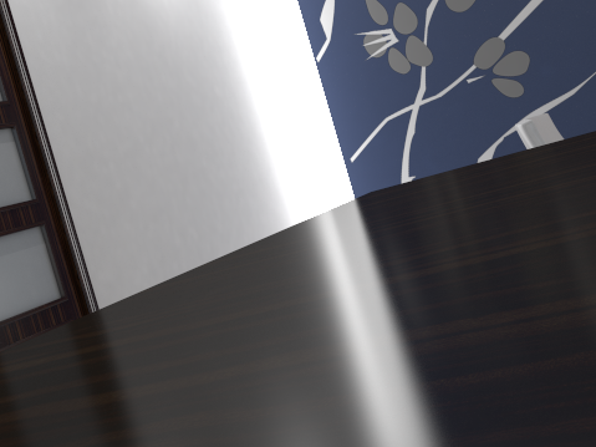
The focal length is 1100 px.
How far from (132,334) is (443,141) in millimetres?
6853

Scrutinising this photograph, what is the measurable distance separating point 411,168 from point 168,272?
236 cm

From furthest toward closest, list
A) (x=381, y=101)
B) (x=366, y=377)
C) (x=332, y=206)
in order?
(x=332, y=206) → (x=381, y=101) → (x=366, y=377)

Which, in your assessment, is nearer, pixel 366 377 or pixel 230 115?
pixel 366 377

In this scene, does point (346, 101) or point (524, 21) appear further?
point (346, 101)

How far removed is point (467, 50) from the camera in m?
7.19

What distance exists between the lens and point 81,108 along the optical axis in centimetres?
527

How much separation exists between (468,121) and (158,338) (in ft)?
22.5

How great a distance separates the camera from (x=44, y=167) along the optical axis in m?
4.89

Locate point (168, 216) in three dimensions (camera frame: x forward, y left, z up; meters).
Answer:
(5.80, 0.68, 0.04)

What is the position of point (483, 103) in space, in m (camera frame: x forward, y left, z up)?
(7.21, -1.19, 0.77)

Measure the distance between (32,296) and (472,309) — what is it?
443cm

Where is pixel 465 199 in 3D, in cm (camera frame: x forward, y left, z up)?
(86, -13, 2)

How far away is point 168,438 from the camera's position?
31cm

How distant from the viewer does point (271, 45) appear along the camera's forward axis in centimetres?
774

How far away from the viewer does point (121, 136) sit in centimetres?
556

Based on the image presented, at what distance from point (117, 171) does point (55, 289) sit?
864 mm

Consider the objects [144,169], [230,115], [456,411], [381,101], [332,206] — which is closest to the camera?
[456,411]

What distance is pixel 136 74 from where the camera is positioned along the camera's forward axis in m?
5.86

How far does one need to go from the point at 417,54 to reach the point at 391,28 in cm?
25

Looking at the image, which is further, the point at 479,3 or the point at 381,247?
the point at 479,3

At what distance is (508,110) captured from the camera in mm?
7160

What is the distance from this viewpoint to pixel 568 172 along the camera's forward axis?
2.75 ft
